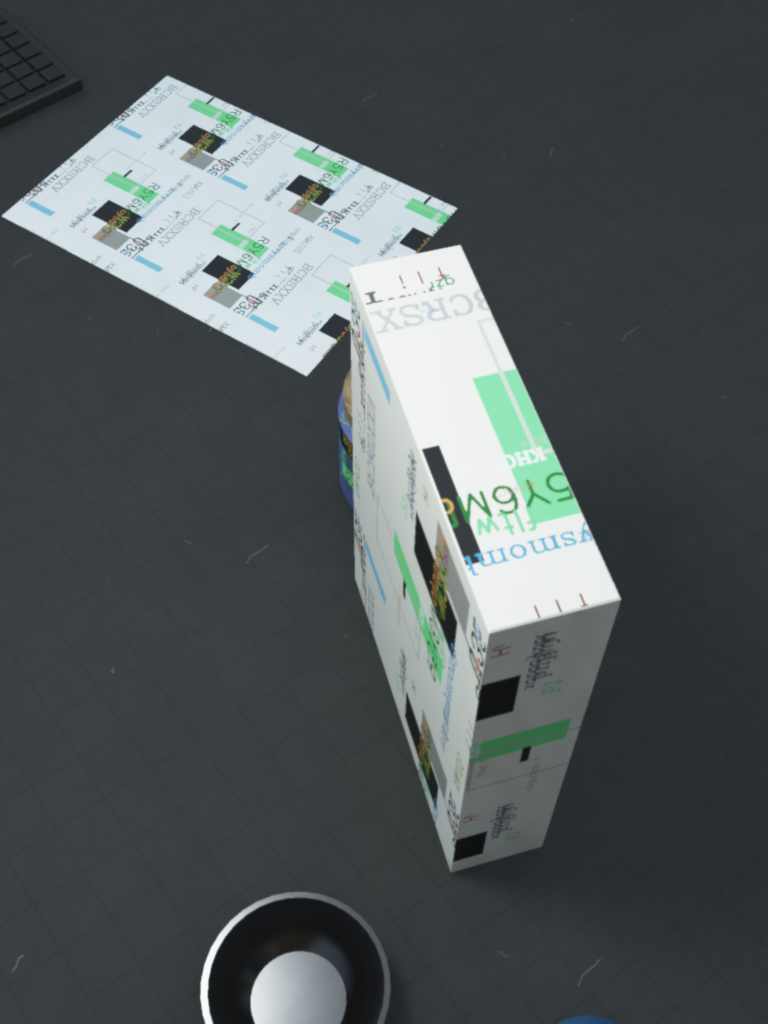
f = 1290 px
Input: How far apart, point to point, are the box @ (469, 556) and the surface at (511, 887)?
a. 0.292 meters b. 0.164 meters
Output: a
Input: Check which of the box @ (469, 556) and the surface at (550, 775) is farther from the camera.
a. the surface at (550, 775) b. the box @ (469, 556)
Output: a
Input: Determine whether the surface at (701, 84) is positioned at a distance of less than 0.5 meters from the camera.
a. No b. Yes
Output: a
